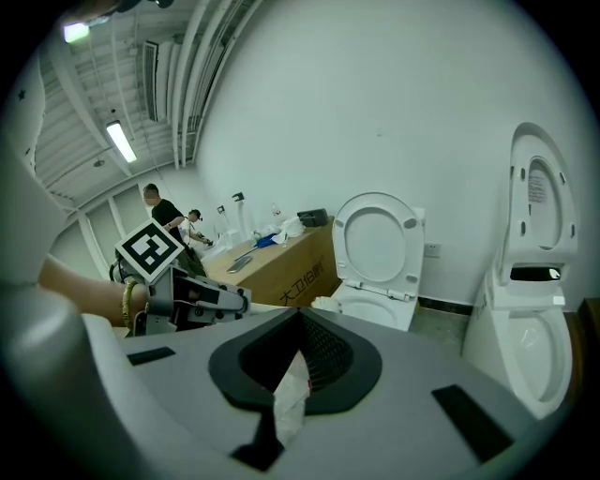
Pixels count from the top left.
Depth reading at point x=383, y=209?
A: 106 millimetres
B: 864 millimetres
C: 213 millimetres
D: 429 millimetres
D

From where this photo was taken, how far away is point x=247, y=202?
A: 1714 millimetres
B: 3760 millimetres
A

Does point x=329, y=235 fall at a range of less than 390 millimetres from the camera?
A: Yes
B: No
B

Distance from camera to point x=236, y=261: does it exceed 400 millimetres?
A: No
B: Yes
B

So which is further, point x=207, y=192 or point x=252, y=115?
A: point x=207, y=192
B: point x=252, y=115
A

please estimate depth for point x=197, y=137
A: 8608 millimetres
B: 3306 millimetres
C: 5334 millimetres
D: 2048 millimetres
D

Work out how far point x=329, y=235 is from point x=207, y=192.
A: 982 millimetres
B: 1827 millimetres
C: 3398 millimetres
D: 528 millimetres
C

